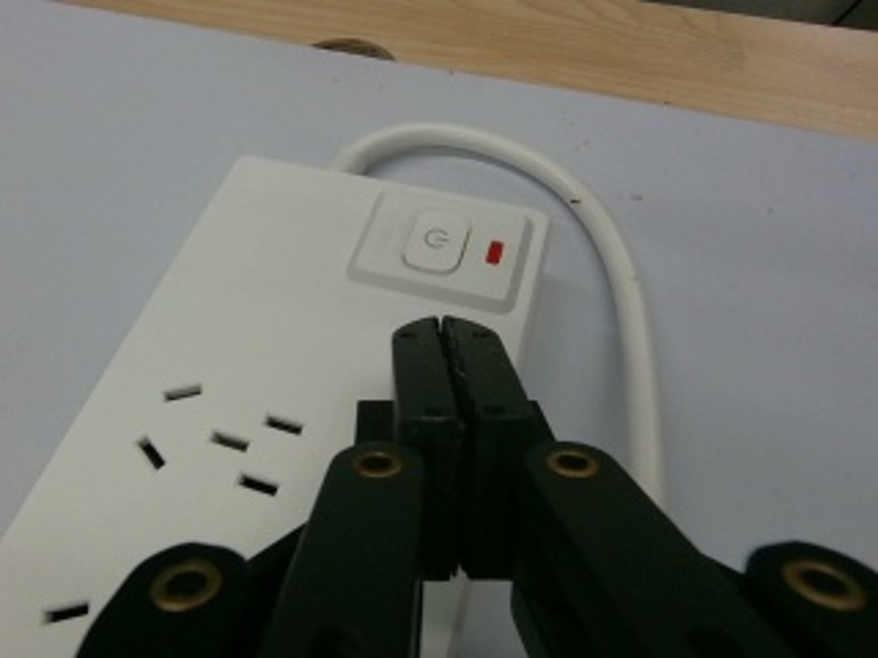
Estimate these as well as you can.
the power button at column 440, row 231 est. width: 13 millimeters
